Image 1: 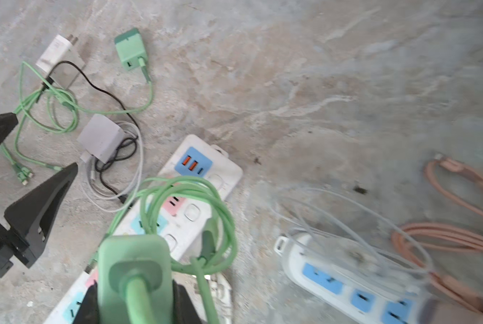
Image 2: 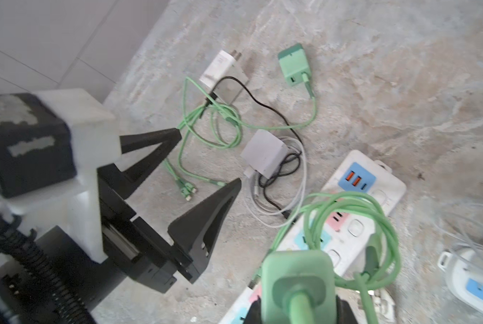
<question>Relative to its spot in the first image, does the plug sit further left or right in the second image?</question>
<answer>Right.</answer>
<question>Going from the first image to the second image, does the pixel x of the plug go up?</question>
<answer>Yes.</answer>
